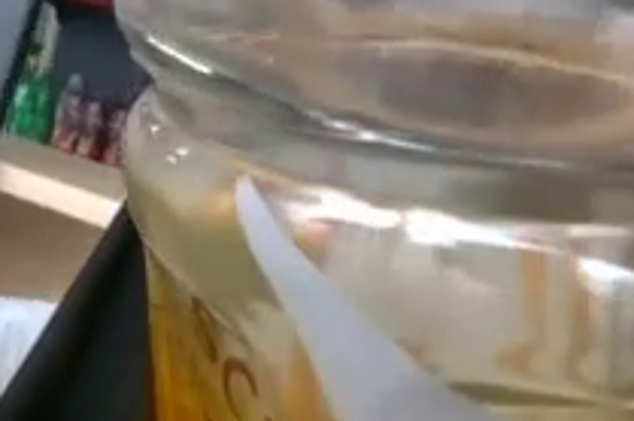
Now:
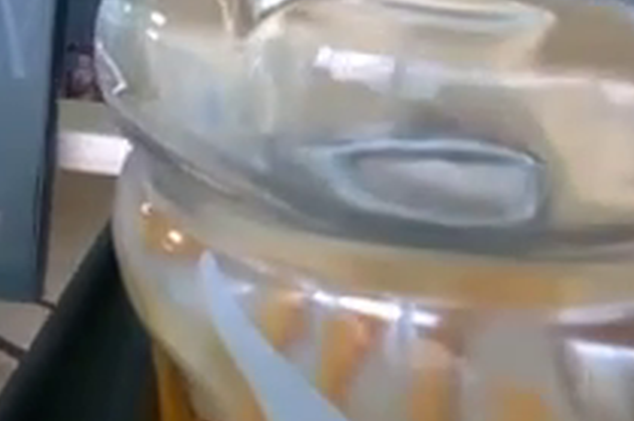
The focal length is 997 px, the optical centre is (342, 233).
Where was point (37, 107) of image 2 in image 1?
out of view
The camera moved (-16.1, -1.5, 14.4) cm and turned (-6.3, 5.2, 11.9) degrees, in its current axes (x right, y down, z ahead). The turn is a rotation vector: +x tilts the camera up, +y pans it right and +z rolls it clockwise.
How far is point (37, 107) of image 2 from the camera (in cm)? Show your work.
Same point in image 1: out of view, so can't triangulate
Depth ≈ 45.8 cm
